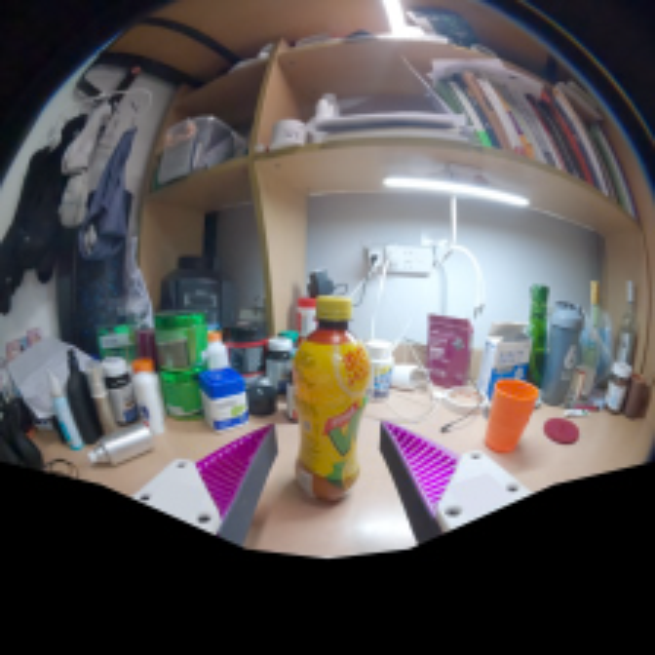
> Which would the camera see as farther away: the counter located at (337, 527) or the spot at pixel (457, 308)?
spot at pixel (457, 308)
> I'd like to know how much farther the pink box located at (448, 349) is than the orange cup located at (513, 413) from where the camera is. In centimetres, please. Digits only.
25.1
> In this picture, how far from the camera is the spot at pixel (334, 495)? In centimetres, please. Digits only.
21.5
